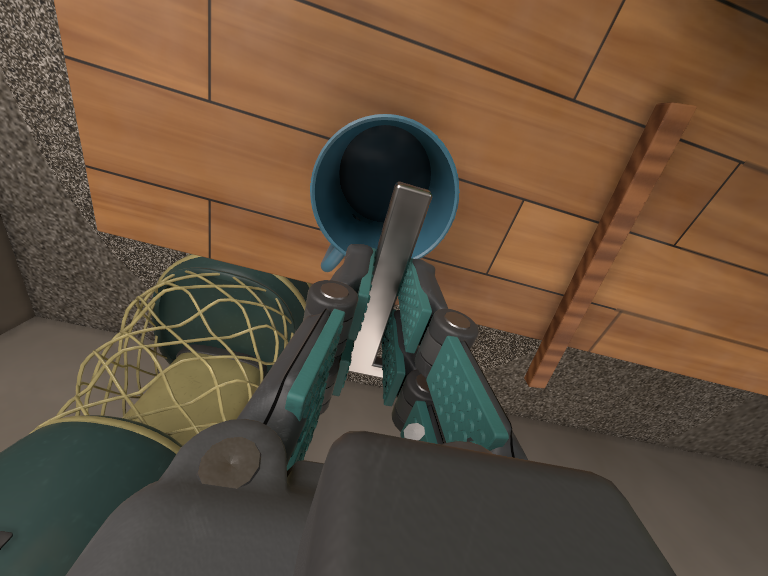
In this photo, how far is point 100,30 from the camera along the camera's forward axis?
0.242 m

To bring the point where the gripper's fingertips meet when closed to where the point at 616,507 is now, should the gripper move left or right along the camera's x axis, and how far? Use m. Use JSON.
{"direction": "right", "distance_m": 0.025}

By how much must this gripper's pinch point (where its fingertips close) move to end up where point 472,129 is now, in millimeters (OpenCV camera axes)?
(85, -161, 139)

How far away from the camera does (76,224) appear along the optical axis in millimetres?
1058

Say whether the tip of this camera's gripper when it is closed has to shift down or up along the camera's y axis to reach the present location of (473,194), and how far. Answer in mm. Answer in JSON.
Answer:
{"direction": "up", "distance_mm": 109}

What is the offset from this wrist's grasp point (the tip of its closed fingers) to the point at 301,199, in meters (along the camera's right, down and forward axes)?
(-0.083, -0.105, 0.170)

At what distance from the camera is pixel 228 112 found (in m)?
0.269

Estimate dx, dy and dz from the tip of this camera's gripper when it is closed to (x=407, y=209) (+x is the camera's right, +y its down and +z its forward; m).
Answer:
(0.012, -0.045, -0.013)

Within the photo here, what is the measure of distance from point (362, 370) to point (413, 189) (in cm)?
10.0

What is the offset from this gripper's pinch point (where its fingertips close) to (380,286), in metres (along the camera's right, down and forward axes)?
(0.001, -0.014, 0.004)

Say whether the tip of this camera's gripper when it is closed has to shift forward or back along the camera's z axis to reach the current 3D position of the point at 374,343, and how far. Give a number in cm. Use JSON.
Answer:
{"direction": "forward", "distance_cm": 2.0}

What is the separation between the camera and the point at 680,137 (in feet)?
0.855

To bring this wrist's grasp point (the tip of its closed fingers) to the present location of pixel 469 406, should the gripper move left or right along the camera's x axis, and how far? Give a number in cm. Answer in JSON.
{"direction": "right", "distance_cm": 2.4}

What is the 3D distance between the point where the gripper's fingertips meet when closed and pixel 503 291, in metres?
0.266

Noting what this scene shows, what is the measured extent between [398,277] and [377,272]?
0.010 metres

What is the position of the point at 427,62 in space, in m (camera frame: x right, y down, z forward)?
(0.037, -0.192, 0.250)

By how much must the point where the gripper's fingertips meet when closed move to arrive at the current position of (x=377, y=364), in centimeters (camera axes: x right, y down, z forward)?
(-0.1, 3.0, 2.8)

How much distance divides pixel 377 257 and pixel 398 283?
0.054ft

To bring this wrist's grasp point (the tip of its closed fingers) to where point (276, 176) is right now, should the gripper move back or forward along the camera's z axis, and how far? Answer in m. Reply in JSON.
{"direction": "forward", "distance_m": 0.160}

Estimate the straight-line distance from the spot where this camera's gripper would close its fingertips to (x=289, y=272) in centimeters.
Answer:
23.9
